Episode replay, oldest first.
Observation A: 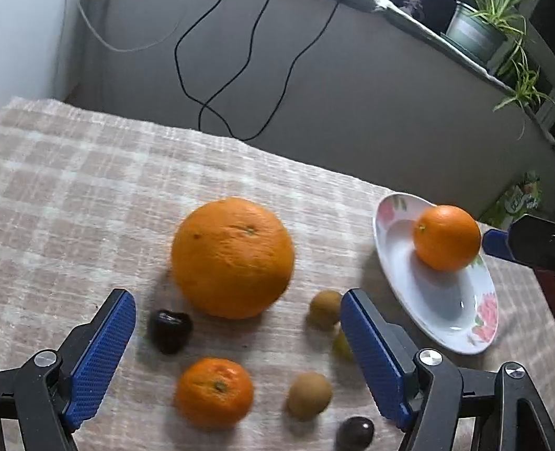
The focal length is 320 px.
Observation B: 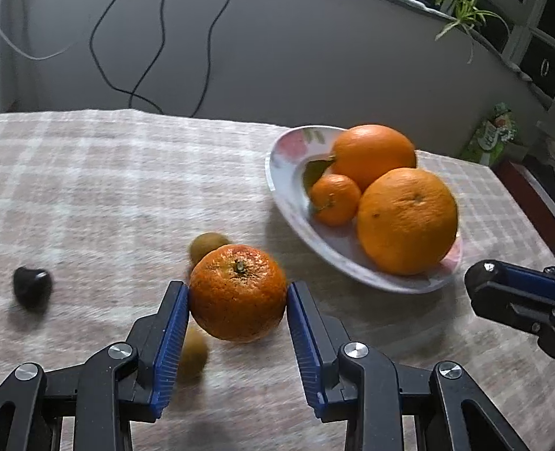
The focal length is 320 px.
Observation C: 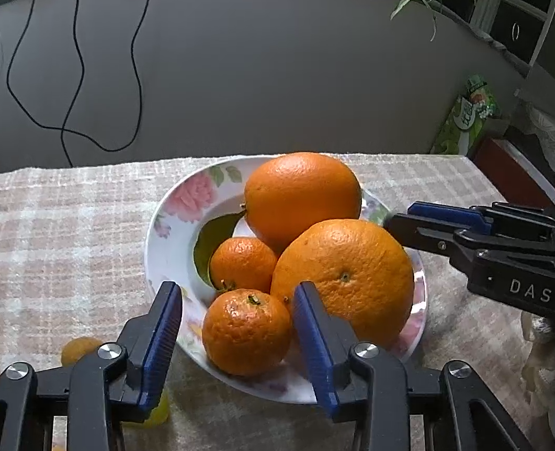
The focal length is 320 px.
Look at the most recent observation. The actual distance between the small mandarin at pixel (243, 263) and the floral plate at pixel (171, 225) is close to 52 mm.
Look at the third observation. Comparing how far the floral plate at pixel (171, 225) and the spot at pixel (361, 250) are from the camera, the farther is the floral plate at pixel (171, 225).
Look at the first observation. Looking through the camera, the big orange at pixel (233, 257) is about 165 mm away.
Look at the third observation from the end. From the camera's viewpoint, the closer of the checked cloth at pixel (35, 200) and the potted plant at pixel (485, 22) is the checked cloth.
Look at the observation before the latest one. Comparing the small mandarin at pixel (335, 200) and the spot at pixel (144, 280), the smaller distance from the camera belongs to the spot at pixel (144, 280).
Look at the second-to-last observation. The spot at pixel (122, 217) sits 198 mm from the camera.
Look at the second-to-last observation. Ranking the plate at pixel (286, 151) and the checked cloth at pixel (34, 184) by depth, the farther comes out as the plate.
